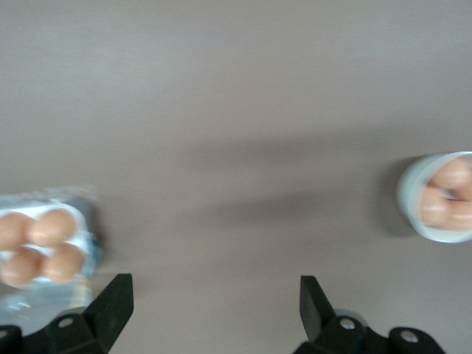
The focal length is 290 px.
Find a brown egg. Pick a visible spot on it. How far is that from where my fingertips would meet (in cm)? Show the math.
Where the fingertips would meet: at (218, 282), depth: about 16.4 cm
Brown egg: at (64, 262), depth: about 31.9 cm
Forward = object depth - fingertip depth = 31.9 - 16.4 = 15.5 cm
Right of the fingertips: about -18.5 cm
Down from the fingertips: about 3.5 cm
Straight-line distance = sqrt(forward^2 + right^2 + down^2) = sqrt(15.5^2 + (-18.5)^2 + 3.5^2) = 24.4 cm
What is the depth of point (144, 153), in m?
0.345
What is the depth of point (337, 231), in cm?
39.7
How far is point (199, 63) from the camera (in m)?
0.324
